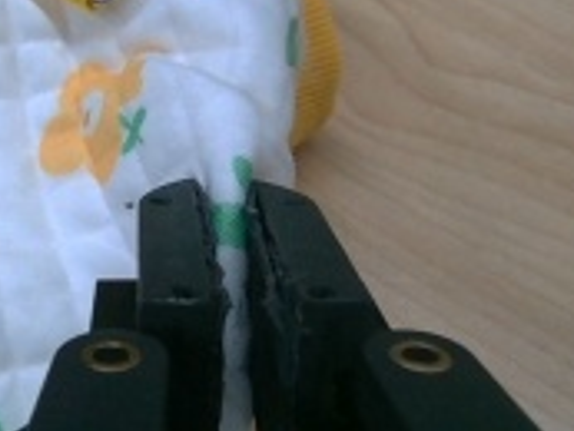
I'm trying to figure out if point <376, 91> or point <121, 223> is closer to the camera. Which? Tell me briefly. Comparing how far point <376, 91> and point <121, 223> are from the camera, the nearer is point <121, 223>.
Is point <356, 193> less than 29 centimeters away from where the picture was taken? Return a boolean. true
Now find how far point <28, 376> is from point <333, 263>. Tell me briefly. The distance of point <333, 263> from point <28, 376> is about 4.2 centimeters.
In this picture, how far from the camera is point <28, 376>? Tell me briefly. Relative to the camera, point <28, 376> sits at a depth of 9.1 centimeters.
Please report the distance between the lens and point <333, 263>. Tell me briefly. Along the camera's viewing axis, point <333, 263> is 8.4 centimeters out.
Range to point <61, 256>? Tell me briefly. Point <61, 256> sits 9.7 centimeters from the camera.
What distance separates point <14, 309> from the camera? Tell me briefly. The distance from the camera to point <14, 309> is 9.1 centimeters.
